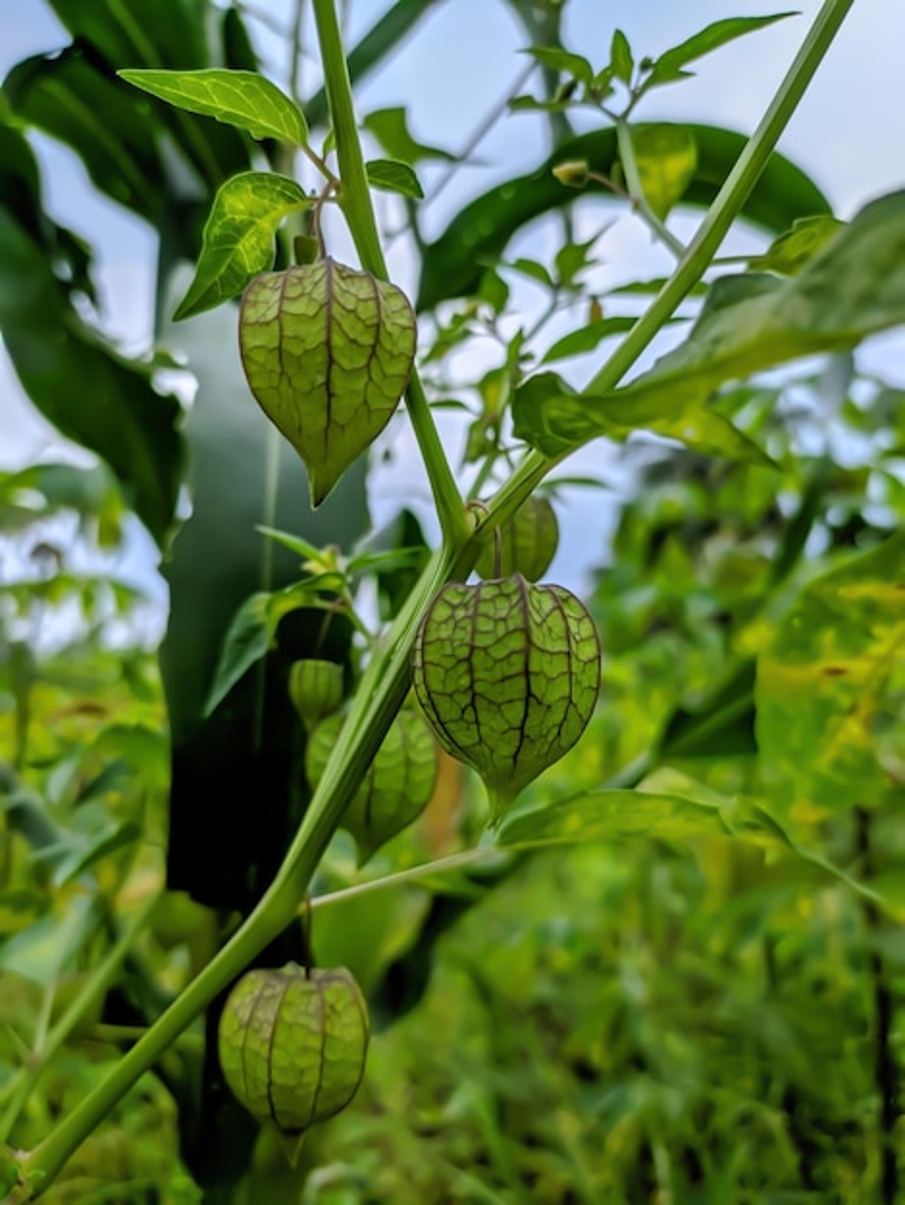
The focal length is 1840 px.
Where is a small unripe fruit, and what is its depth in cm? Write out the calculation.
Location: (507, 678)
Opposite edges: (497, 822), (503, 578)
Size in pixels = sqrt((503 - 497)^2 + (822 - 578)^2) = 244 px
Real size ≈ 3.6 cm
Distance from the camera = focal length * real size / size in pixels = 1840 * 3.6 / 244 = 27.1 cm
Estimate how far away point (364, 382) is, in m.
0.271
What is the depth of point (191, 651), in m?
0.383
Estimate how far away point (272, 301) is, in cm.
27.3
